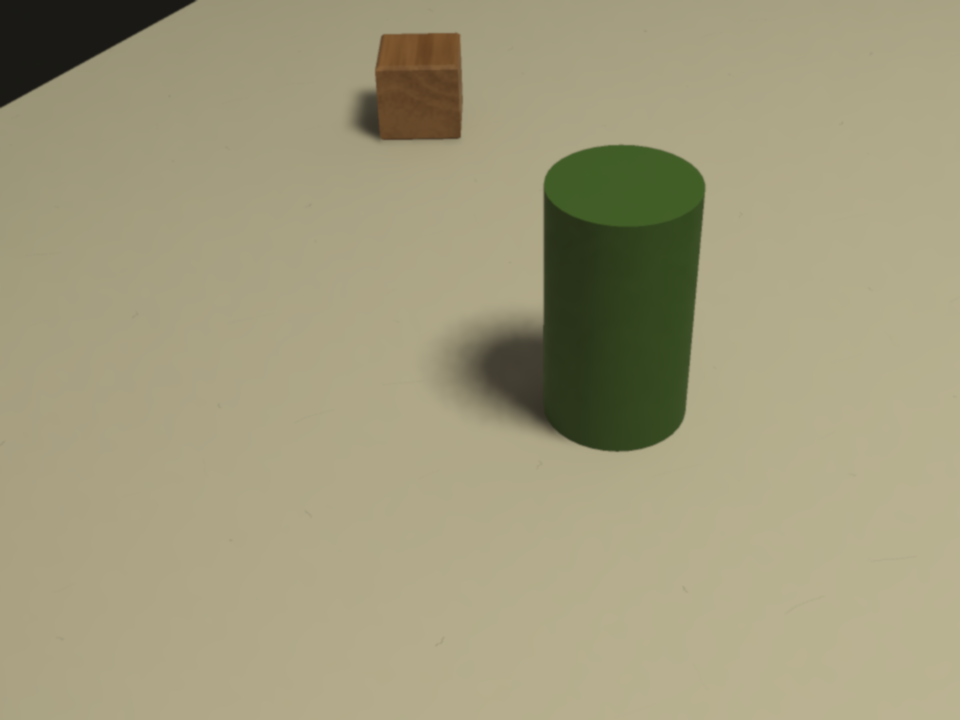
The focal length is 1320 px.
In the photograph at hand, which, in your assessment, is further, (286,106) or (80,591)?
(286,106)

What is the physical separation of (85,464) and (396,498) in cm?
10.0

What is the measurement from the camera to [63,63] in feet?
9.049

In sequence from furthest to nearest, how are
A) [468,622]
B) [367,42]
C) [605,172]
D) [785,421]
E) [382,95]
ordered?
[367,42] → [382,95] → [785,421] → [605,172] → [468,622]

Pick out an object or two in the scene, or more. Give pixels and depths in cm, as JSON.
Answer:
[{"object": "block", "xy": [419, 86], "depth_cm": 56.0}]

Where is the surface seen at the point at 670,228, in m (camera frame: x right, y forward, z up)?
(0.053, 0.366, 0.036)

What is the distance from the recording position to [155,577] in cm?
37.7

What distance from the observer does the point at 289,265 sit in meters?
0.502

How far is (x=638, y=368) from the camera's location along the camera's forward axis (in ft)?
1.291

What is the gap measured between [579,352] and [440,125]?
0.208 metres

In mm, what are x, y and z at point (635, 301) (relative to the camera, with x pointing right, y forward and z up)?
(44, 378, 17)

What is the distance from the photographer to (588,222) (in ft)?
1.199

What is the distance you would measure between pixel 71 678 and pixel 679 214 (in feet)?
0.675

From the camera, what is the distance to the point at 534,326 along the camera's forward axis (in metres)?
0.467

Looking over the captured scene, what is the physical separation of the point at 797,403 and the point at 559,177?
0.114m

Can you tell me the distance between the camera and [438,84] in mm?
559

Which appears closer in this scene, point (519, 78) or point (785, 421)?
point (785, 421)

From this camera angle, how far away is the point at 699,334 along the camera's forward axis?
0.460 meters
